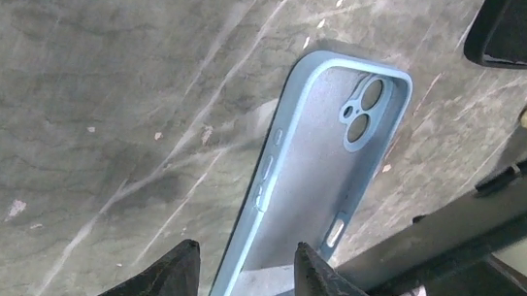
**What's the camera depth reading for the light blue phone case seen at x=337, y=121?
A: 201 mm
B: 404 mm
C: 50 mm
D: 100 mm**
A

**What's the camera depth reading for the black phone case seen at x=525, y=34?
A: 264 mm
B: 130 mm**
A

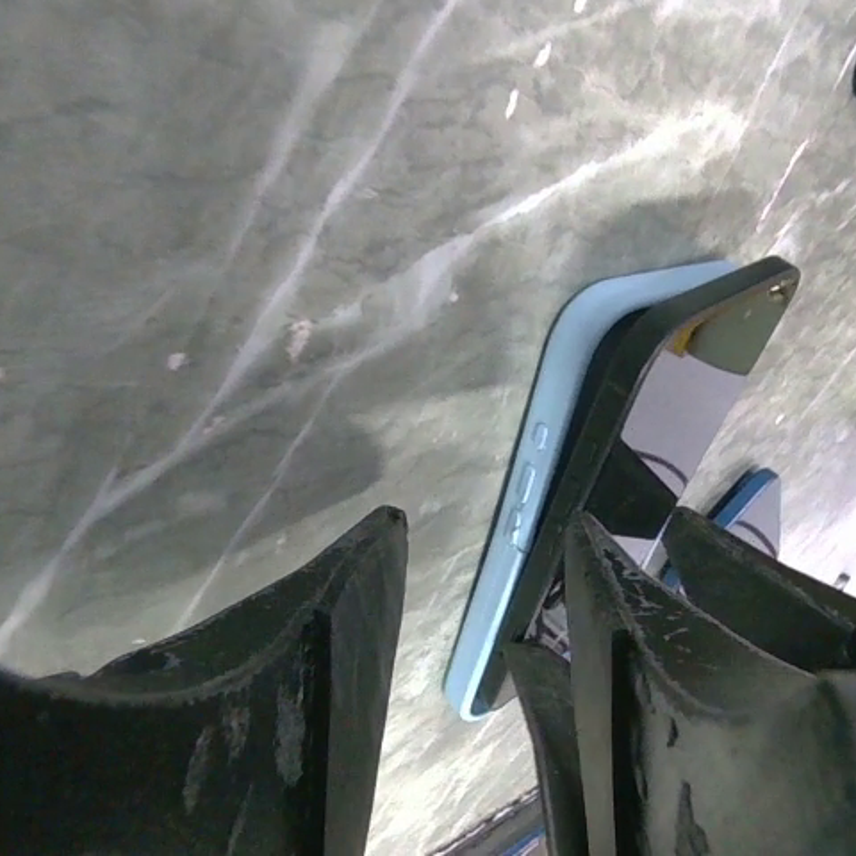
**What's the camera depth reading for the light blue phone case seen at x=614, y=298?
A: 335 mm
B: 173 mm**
B

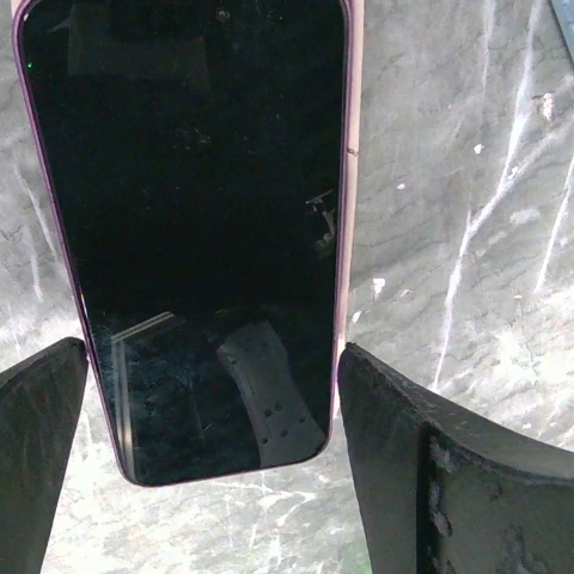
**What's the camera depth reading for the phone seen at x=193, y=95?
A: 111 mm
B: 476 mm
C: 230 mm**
A

